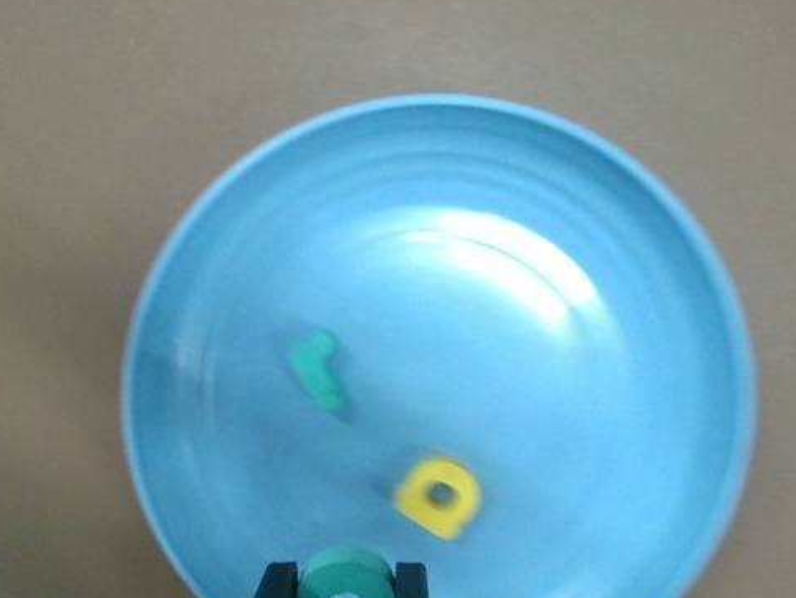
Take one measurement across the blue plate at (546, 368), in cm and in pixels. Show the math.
Actual size ~ 19.7 cm
Edge pixels: (131, 327), (754, 422)
Size in the image = sqrt((754 - 131)**2 + (422 - 327)**2) = 630 px
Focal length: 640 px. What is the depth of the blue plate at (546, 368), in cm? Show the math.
Depth = focal length * actual size / size in the image = 640 * 19.7 / 630 = 20.0 cm
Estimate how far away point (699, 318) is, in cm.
20.3
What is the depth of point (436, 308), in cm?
21.6
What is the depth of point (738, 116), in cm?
20.8
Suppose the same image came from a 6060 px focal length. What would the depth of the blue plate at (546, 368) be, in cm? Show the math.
Depth = focal length * actual size / size in the image = 6060 * 19.7 / 630 = 189.5 cm
